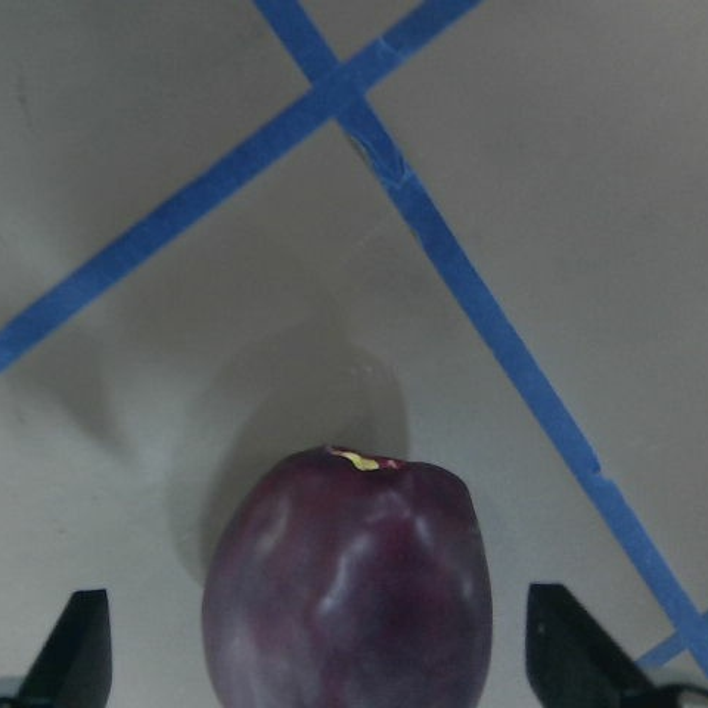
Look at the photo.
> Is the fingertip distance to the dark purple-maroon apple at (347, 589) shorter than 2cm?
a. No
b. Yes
b
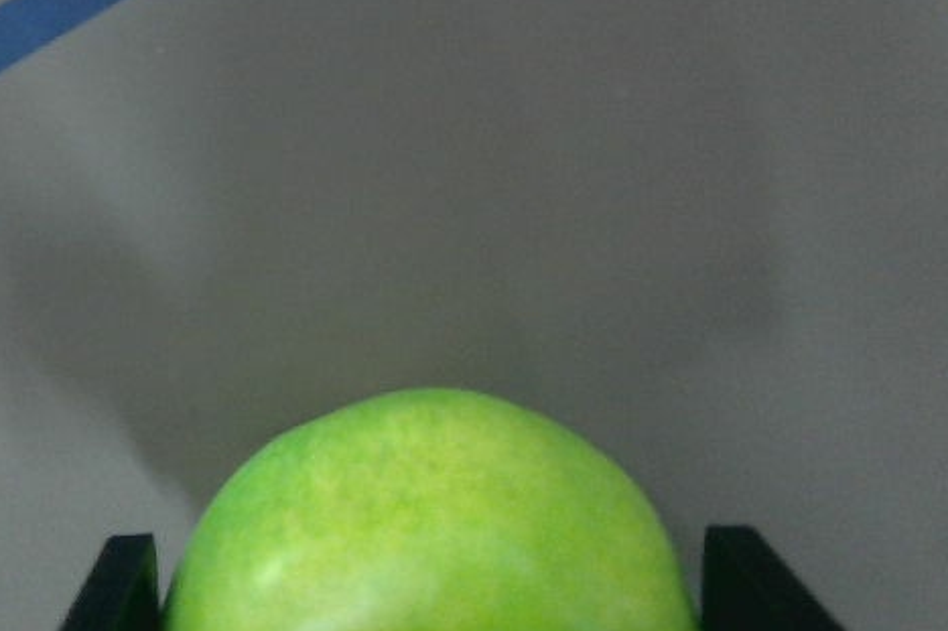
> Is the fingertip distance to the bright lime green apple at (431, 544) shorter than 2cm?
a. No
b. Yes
a
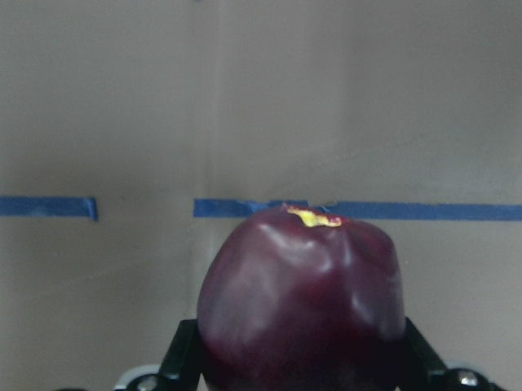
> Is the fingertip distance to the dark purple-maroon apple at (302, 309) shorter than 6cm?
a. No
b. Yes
b
